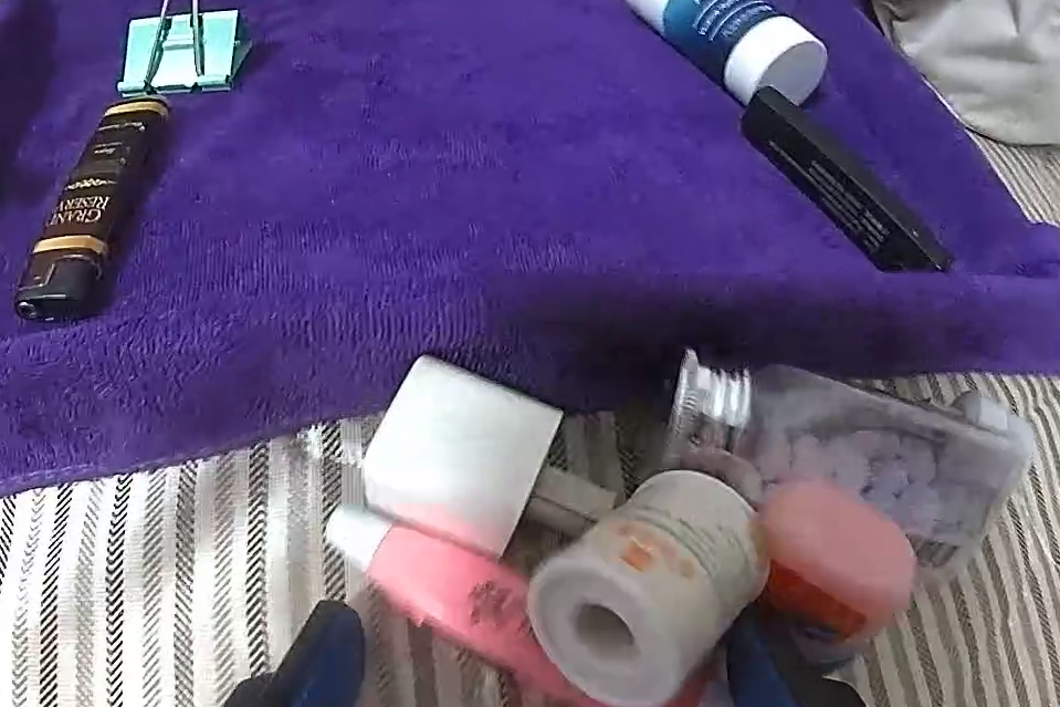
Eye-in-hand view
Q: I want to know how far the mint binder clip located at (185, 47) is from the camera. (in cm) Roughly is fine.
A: 17 cm.
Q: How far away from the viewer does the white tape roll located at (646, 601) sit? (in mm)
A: 93 mm.
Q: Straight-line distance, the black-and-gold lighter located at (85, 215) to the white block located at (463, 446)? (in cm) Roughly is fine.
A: 12 cm.
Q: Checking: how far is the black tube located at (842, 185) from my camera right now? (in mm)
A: 177 mm.
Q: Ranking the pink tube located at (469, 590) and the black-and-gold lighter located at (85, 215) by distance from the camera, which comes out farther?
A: The black-and-gold lighter.
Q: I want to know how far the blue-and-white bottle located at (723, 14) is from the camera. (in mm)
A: 189 mm.
